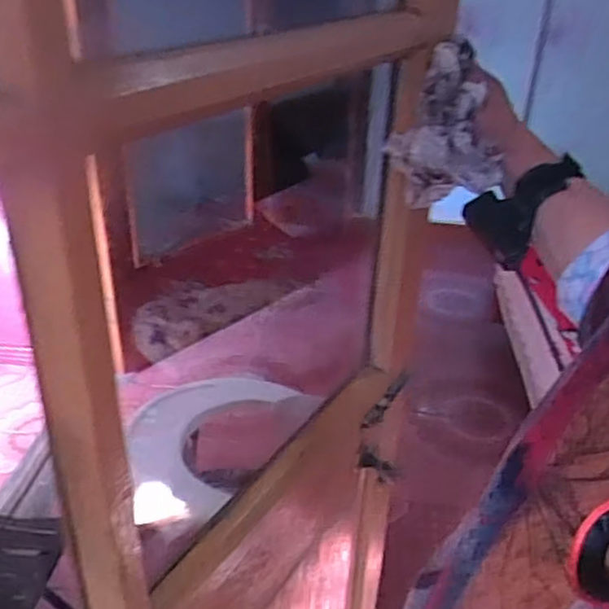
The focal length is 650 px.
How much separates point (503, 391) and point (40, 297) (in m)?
2.15

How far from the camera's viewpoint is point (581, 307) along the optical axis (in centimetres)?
50.1

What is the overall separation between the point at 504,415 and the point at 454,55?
1814 mm

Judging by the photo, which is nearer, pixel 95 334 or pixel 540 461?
pixel 540 461

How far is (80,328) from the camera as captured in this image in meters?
0.33

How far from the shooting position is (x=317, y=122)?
0.61 m

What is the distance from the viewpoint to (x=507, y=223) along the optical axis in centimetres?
58.2

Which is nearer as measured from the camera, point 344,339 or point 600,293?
point 600,293

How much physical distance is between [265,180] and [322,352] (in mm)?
1187

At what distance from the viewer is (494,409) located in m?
2.22

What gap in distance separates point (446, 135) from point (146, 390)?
73.57 inches

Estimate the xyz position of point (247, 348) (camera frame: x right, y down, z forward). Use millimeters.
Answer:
(-186, 141, 2095)

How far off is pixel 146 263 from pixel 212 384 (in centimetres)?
88.8

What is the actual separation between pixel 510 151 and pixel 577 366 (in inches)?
12.74

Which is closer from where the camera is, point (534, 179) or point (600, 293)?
point (600, 293)

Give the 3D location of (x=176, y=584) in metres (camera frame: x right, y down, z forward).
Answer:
(-0.097, 0.212, 0.491)

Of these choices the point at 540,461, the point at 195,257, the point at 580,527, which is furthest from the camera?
the point at 195,257

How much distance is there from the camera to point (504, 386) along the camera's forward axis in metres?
2.29

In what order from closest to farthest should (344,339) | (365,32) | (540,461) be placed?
1. (540,461)
2. (365,32)
3. (344,339)

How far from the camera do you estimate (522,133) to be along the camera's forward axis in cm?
58.1

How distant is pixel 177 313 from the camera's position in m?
1.70

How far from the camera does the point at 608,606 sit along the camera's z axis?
0.603 ft

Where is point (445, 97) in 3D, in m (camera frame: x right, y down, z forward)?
(0.129, -0.189, 0.592)
